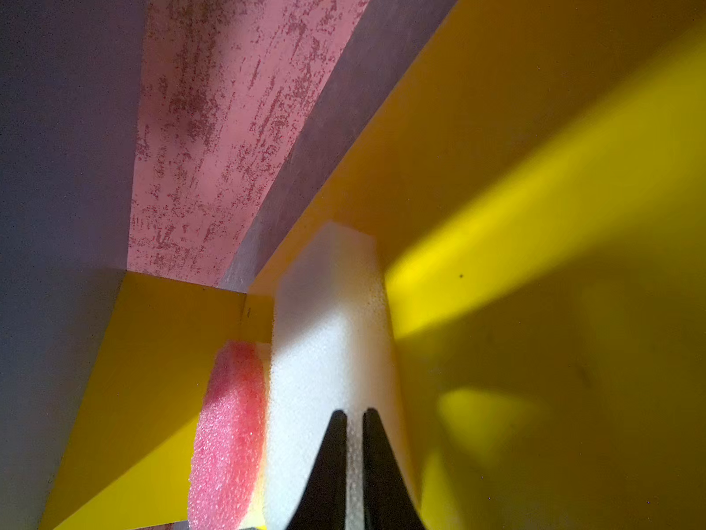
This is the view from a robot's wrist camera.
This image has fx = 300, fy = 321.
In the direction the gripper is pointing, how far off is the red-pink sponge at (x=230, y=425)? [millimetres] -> 44
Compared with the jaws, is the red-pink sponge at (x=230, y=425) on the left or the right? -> left
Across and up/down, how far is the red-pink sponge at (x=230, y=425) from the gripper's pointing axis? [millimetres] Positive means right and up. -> -62, -60
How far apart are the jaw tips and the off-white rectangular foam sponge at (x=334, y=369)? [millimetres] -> 18
